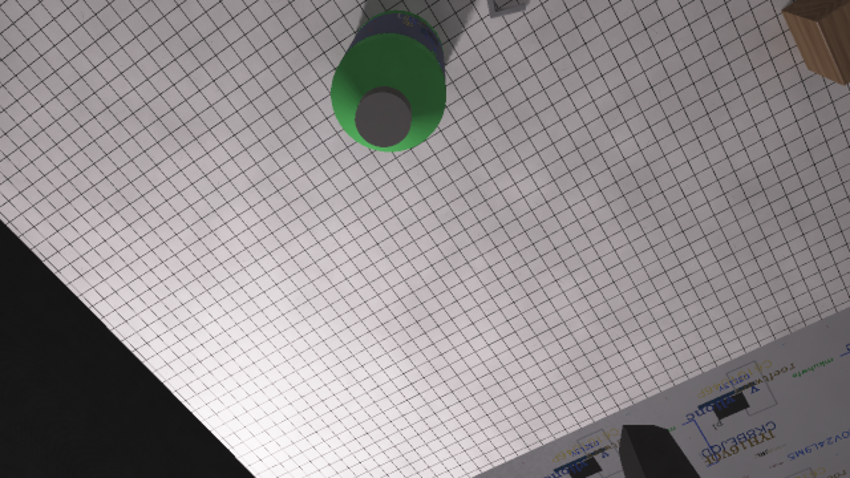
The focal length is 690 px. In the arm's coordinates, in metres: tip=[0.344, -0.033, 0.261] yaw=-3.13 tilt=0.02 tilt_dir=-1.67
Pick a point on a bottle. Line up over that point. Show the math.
Bottle: pixel (391, 82)
Going straight down, the gripper lands at: (399, 47)
Gap right in the image ≈ -0.004 m
Gap up in the image ≈ -0.015 m
Image right, in the arm's axes = (cos(yaw), sin(yaw)) = (cos(-3.13), sin(-3.13)) = (-1.000, -0.012)
Image up, in the arm's axes = (-sin(yaw), cos(yaw)) = (0.012, -1.000)
Move = gap right × image right + gap up × image up = -0.004 × (-1.000, -0.012) + (-0.015) × (0.012, -1.000) = (0.004, 0.015) m
Goal = tip + move = (0.344, -0.033) + (0.004, 0.015) = (0.348, -0.018) m
Distance to move = √(0.004² + 0.015²) = 0.016 m
Already lined up (within 0.02 m)? 0.016 < 0.02, so yes
